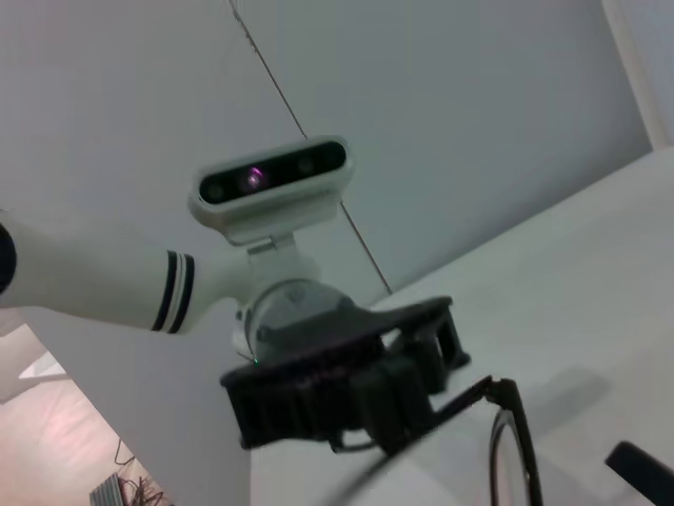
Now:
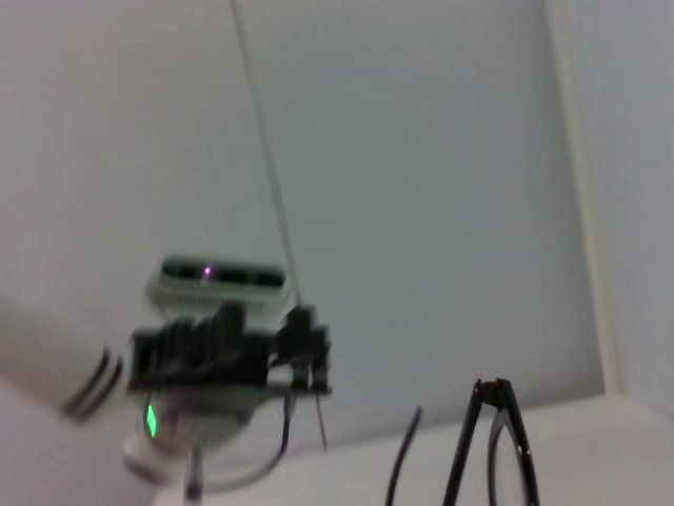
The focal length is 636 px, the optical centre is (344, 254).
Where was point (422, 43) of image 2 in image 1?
out of view
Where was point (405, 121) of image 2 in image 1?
out of view
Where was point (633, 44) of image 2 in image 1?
out of view
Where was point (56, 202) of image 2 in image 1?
[44, 99]
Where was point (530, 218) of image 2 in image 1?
out of view
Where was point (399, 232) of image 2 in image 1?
[402, 20]
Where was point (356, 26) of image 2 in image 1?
out of view
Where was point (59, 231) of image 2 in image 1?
[60, 127]
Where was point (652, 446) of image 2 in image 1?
out of view
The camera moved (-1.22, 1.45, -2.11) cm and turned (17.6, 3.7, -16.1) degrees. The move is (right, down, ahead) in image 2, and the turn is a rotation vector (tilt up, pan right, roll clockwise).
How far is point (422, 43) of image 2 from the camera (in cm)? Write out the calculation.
Match in image 1: out of view, so can't triangulate
Depth ≈ 76.8 cm
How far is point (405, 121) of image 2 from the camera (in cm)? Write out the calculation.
Match in image 1: out of view, so can't triangulate
Depth ≈ 77.6 cm
